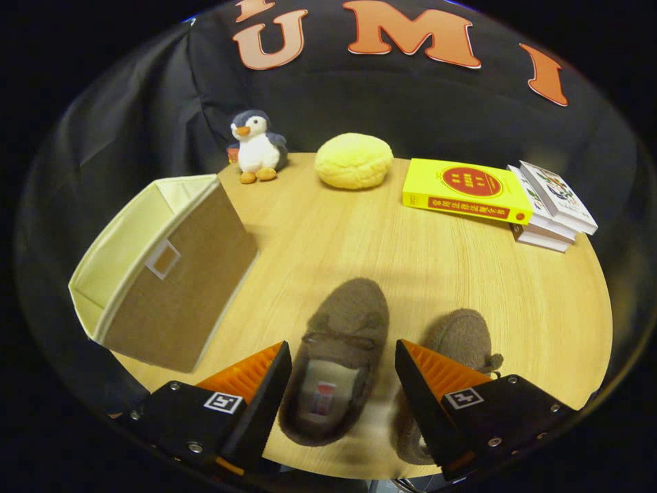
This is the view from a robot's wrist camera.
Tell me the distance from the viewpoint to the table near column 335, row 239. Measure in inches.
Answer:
15.0
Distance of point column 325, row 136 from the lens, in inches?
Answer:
27.4
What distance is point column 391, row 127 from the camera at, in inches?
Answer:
22.1
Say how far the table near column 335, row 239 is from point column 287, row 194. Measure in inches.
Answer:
7.8
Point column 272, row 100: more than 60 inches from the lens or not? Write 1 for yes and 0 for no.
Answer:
0
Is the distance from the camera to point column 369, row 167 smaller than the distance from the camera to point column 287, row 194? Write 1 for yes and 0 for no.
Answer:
1
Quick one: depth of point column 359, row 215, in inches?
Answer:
16.1
